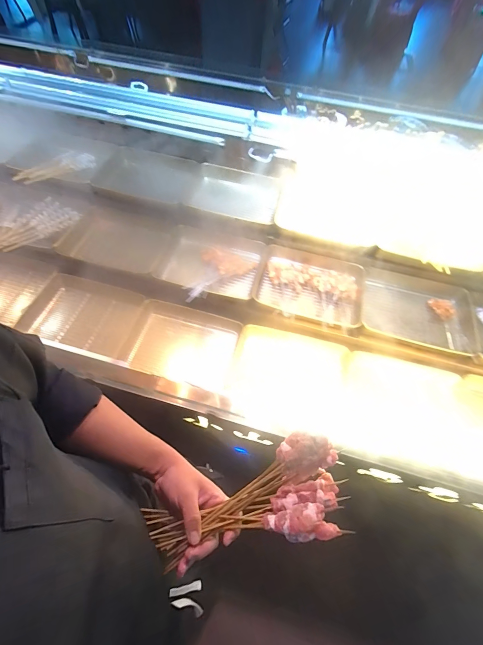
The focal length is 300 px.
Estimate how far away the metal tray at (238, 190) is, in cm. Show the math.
Edge pixels: (193, 186), (277, 202)
Actual size ≈ 35.9 cm
Size in pixels = sqrt((277 - 193)^2 + (202 - 186)^2) = 86 px
Distance = focal length * actual size / size in pixels = 300 * 35.9 / 86 = 125.2 cm
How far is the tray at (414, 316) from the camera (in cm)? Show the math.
Edge pixels: (362, 298), (475, 325)
Actual size ≈ 39.1 cm
Size in pixels = sqrt((475 - 362)^2 + (325 - 298)^2) = 116 px
Distance = focal length * actual size / size in pixels = 300 * 39.1 / 116 = 101.1 cm
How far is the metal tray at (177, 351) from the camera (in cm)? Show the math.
Edge pixels: (136, 331), (232, 359)
Actual size ≈ 33.5 cm
Size in pixels = sqrt((232 - 136)^2 + (359 - 331)^2) = 100 px
Distance = focal length * actual size / size in pixels = 300 * 33.5 / 100 = 100.5 cm
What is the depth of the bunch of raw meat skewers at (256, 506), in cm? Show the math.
Edge pixels: (146, 521), (344, 480)
Actual size ≈ 27.8 cm
Size in pixels = sqrt((344 - 146)^2 + (521 - 480)^2) = 202 px
Distance = focal length * actual size / size in pixels = 300 * 27.8 / 202 = 41.3 cm
